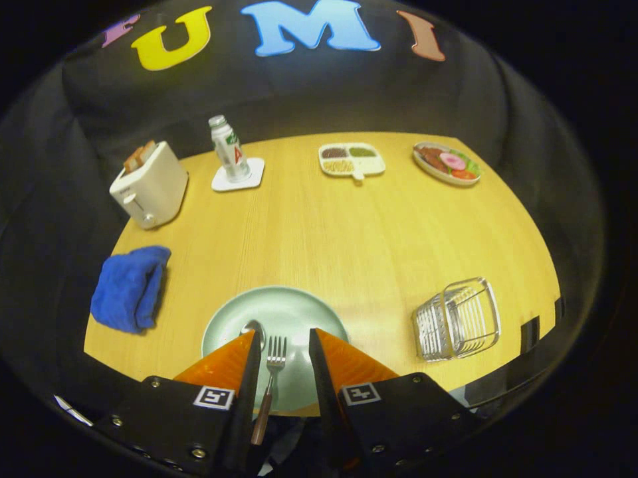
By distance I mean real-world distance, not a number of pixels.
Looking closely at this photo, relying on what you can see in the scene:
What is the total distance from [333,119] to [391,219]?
44.5 centimetres

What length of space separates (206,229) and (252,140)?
0.425m

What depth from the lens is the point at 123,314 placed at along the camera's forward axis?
0.693ft

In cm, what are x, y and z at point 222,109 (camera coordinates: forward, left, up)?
(48.2, 27.0, 45.9)

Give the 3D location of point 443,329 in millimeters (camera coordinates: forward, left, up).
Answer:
(189, -146, -113)

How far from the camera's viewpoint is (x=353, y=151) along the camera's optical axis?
1.818ft

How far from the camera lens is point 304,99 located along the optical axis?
1.646 ft

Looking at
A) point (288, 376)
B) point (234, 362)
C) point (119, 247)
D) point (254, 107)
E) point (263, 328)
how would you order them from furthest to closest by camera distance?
point (254, 107) > point (119, 247) > point (263, 328) > point (288, 376) > point (234, 362)

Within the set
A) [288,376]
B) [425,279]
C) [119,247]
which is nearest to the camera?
[288,376]

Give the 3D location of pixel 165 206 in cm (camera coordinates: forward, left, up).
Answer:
(38.9, 34.4, 9.0)

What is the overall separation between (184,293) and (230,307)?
114 millimetres

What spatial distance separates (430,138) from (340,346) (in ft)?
2.703

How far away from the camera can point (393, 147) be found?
0.580 metres

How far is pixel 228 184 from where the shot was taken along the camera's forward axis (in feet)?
1.620

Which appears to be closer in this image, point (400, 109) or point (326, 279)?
point (326, 279)

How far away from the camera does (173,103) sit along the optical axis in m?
0.398

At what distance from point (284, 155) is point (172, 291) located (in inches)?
19.99

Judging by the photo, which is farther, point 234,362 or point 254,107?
point 254,107

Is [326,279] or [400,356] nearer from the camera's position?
[400,356]

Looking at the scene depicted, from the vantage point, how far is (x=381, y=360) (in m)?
0.241

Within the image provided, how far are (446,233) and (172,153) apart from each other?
0.687 meters

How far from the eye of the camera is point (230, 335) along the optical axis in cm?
26.1

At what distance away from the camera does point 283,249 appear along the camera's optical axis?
1.217 ft
